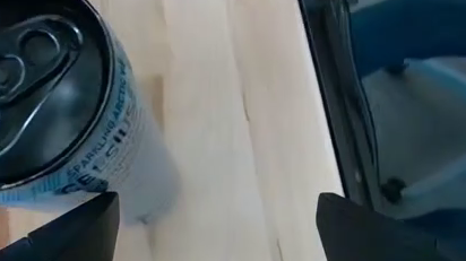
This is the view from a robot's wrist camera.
### How far is the fingertip position from the slim dark-topped can? Write numbers in words.
Fifty-nine millimetres

